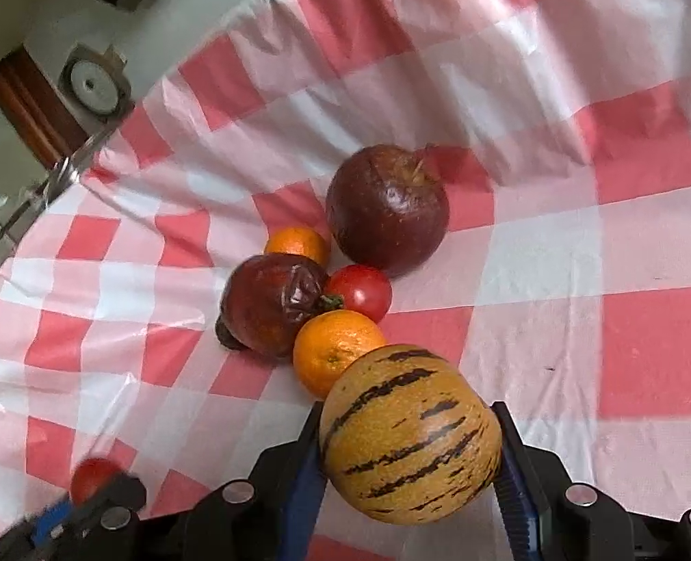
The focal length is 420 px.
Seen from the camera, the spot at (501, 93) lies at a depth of 16.8 centimeters.
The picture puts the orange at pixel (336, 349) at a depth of 15.8 centimeters.
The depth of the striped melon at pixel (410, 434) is 8.2 centimeters.
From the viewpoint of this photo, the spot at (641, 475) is 8.8 centimeters away.
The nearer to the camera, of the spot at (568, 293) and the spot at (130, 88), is the spot at (568, 293).
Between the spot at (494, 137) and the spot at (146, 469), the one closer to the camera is the spot at (494, 137).
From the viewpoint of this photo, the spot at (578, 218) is 17.7 centimeters away.
